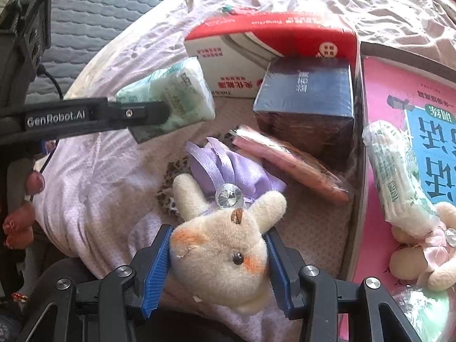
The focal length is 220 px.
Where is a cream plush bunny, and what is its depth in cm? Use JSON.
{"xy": [219, 255], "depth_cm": 8.9}
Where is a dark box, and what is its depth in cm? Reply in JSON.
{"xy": [304, 102], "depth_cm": 13.6}
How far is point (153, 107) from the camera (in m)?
0.16
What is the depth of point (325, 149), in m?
0.15
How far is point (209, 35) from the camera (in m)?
0.19
